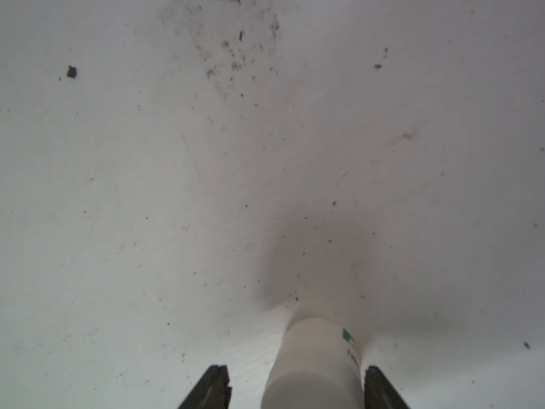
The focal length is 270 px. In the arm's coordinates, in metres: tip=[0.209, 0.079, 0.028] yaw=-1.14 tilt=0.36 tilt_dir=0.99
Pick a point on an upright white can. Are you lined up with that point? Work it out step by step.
Upright white can: at (312, 404)
Where the gripper would land: (289, 381)
Gap right in the image ≈ 0.010 m
Gap up in the image ≈ 0.002 m
Image right, in the arm's axes = (cos(yaw), sin(yaw)) = (cos(-1.14), sin(-1.14)) = (0.418, -0.909)
Image up, in the arm's axes = (-sin(yaw), cos(yaw)) = (0.909, 0.418)
Move = gap right × image right + gap up × image up = 0.010 × (0.418, -0.909) + 0.002 × (0.909, 0.418) = (0.006, -0.008) m
Goal = tip + move = (0.209, 0.079) + (0.006, -0.008) = (0.215, 0.071) m
Distance to move = √(0.006² + (-0.008)²) = 0.010 m
Lined up (within 0.02 m)? 0.010 < 0.02, so yes
